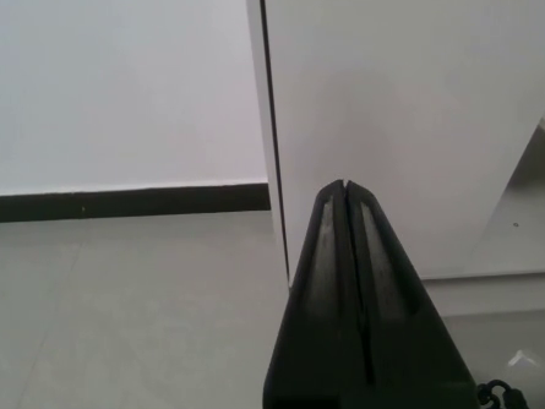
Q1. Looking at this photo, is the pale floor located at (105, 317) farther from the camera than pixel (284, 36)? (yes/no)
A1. Yes

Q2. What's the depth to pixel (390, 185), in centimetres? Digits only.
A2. 35.8

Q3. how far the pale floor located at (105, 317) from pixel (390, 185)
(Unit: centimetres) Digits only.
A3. 48.0

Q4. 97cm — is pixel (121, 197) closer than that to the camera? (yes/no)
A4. Yes

